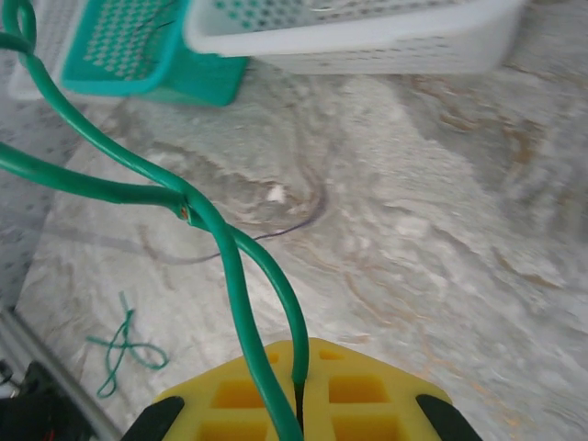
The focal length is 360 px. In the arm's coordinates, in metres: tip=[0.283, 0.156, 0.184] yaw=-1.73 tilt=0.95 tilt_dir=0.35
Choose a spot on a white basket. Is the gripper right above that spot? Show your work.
White basket: at (345, 36)
Going straight down, the gripper lands at: (451, 350)
Gap right in the image ≈ -0.004 m
Gap up in the image ≈ 0.163 m
Image right, in the arm's axes = (cos(yaw), sin(yaw)) = (cos(-1.73), sin(-1.73)) = (-0.159, -0.987)
Image up, in the arm's axes = (-sin(yaw), cos(yaw)) = (0.987, -0.159)
Move = gap right · image right + gap up · image up = -0.004 · (-0.159, -0.987) + 0.163 · (0.987, -0.159) = (0.162, -0.022) m
Target = tip + move = (0.283, 0.156) + (0.162, -0.022) = (0.445, 0.134) m
Distance to move = √(0.162² + (-0.022)²) = 0.163 m
Lined up (within 0.02 m)? 0.163 ≥ 0.02, so no
